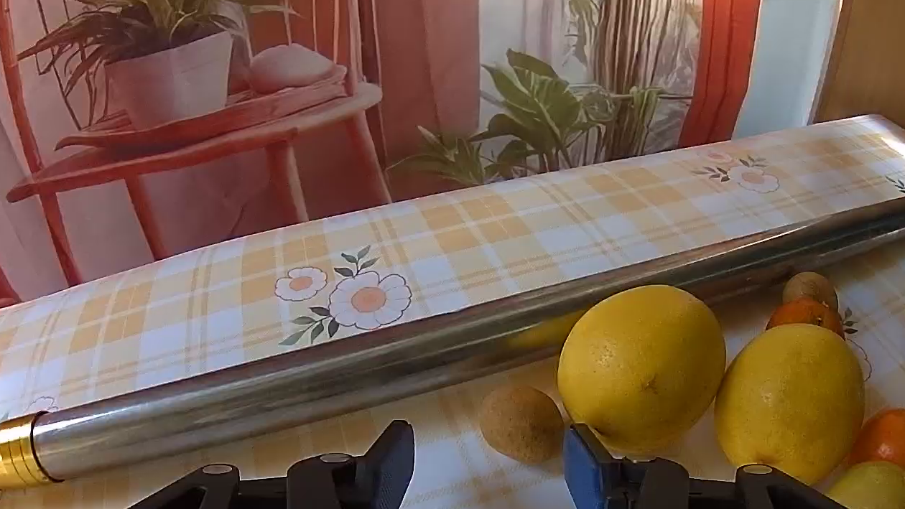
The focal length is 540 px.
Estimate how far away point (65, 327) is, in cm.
23.5
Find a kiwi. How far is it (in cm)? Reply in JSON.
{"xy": [521, 422], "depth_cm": 17.8}
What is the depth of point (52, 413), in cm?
16.0
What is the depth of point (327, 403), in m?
0.19
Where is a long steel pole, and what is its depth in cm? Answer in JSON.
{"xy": [365, 370], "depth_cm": 18.9}
